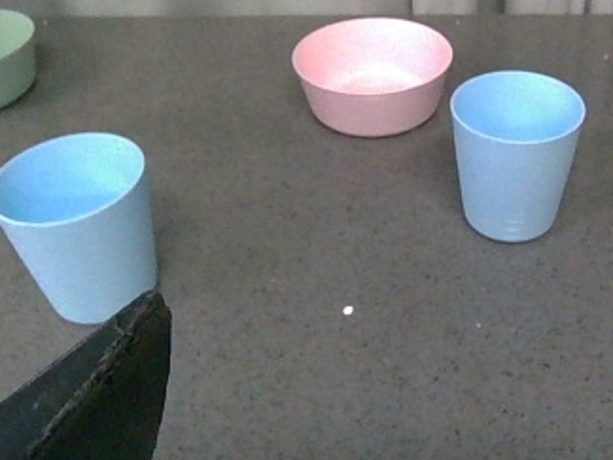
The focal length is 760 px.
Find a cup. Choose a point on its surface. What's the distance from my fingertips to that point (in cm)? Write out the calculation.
Where the fingertips would meet: at (476, 309), depth ~ 10.0 cm
Cup: at (69, 233), depth ~ 36.1 cm
Forward = object depth - fingertip depth = 36.1 - 10.0 = 26.1 cm
Right of the fingertips ~ -17.5 cm
Down from the fingertips ~ 2.3 cm
Distance = sqrt(forward**2 + right**2 + down**2) = sqrt(26.1**2 + (-17.5)**2 + 2.3**2) = 31.5 cm
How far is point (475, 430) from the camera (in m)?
0.348
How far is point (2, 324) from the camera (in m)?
0.406
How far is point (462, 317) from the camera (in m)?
0.409
